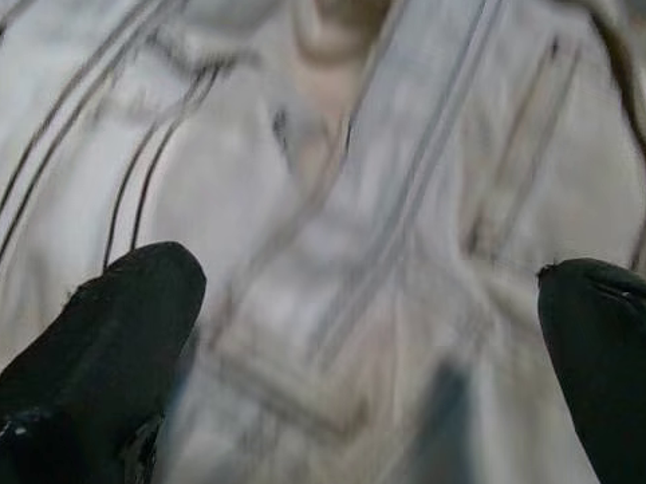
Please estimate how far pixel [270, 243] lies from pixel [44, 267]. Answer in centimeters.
about 5.7 cm

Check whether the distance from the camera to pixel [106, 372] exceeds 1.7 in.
yes

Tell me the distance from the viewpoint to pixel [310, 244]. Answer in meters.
about 0.150 m

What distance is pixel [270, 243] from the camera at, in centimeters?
about 15.0 cm

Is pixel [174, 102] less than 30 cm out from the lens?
yes

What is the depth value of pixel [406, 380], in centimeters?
about 14.0 cm

